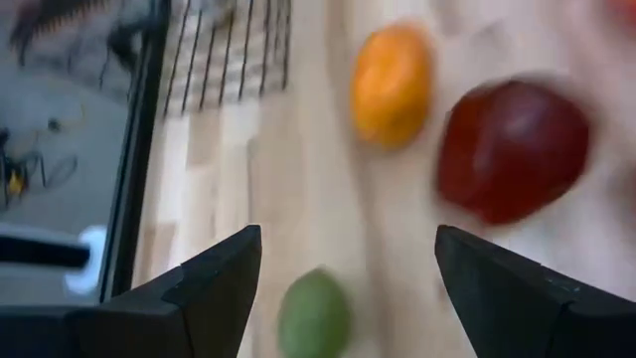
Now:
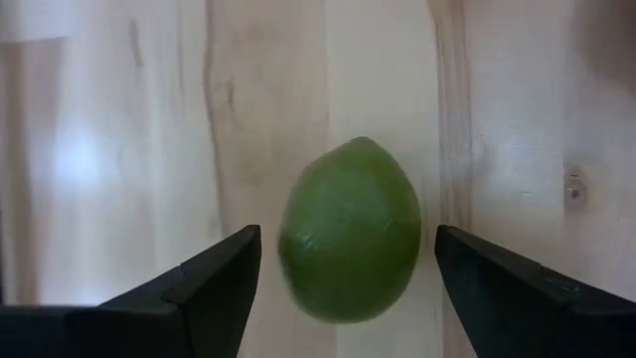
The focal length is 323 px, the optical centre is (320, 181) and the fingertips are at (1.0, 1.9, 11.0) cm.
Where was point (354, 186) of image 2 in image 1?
[312, 295]
